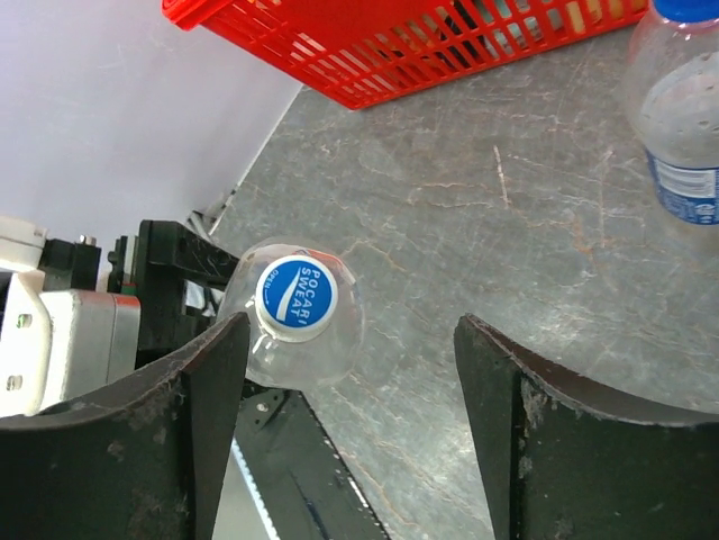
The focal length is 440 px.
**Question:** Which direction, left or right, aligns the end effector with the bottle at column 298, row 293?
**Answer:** left

